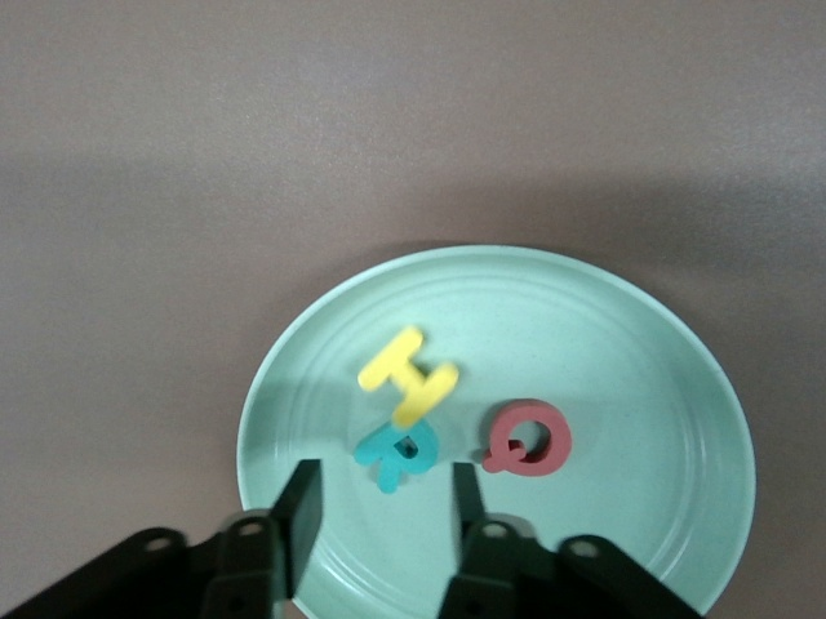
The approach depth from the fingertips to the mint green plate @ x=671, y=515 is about four centimetres.
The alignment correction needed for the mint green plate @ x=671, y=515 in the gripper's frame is twelve centimetres to the right and two centimetres down.
